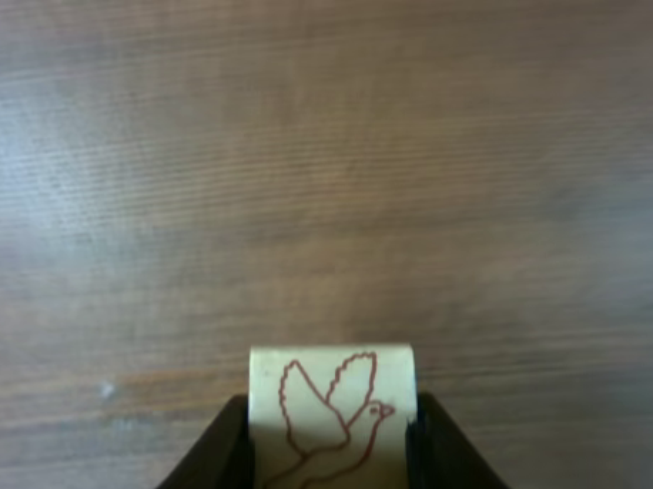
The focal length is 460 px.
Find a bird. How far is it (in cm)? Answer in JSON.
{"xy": [340, 415], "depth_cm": 8.4}
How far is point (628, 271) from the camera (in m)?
0.151
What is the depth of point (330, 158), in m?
0.144
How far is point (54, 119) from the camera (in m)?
0.140
